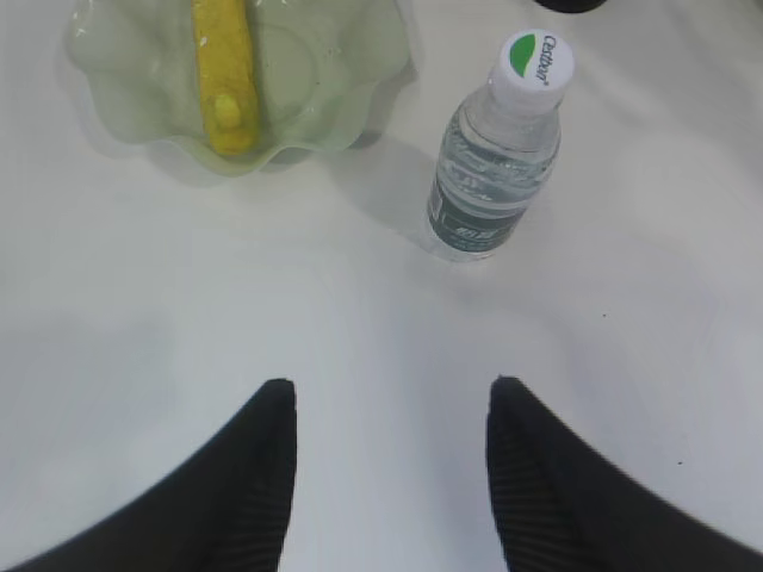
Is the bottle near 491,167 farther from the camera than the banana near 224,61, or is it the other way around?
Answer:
the banana
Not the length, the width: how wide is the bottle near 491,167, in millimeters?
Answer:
My estimate is 56 millimeters.
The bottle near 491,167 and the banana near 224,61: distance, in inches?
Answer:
It comes to 8.5 inches.
